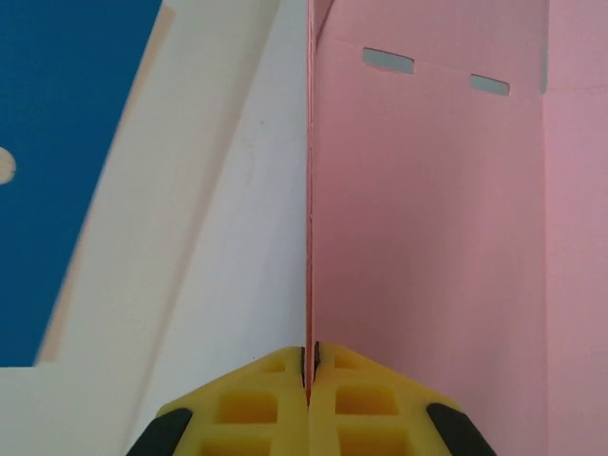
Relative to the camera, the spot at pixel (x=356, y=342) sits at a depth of 11.6 cm.
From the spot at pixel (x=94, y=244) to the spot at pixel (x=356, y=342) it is 37.7 cm.
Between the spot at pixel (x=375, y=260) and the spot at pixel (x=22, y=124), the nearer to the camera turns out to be the spot at pixel (x=375, y=260).
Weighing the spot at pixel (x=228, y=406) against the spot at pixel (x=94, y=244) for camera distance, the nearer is the spot at pixel (x=228, y=406).
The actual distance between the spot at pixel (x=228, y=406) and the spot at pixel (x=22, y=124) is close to 39.5 cm.
